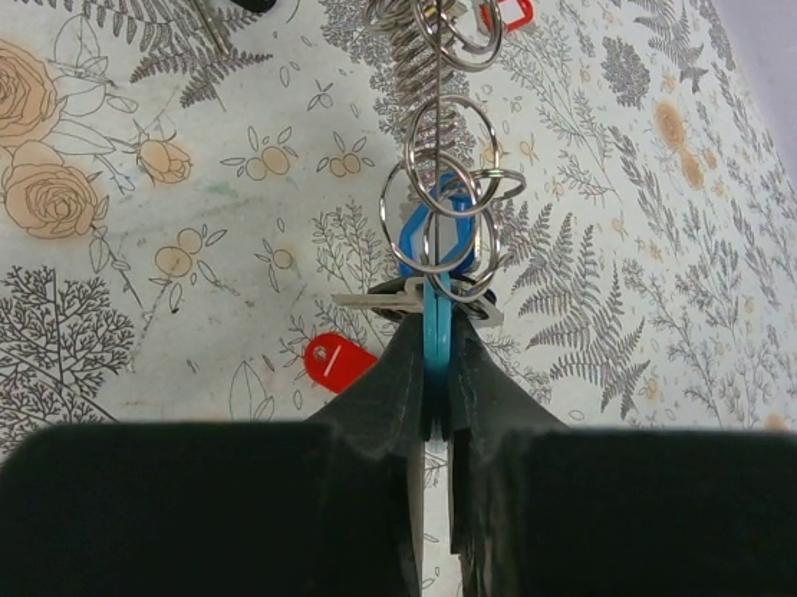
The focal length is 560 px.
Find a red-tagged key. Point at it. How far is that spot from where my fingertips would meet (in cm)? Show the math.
Where the fingertips would meet: at (437, 329), depth ~ 14.9 cm
Red-tagged key: at (335, 360), depth ~ 23.2 cm
Ahead = object depth - fingertip depth = 23.2 - 14.9 = 8.3 cm
Right of the fingertips ~ -4.3 cm
Down from the fingertips ~ 2.3 cm
Straight-line distance = sqrt(ahead**2 + right**2 + down**2) = sqrt(8.3**2 + (-4.3)**2 + 2.3**2) = 9.6 cm
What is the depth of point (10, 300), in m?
0.175
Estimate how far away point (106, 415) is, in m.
0.184
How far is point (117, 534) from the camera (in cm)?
3.0
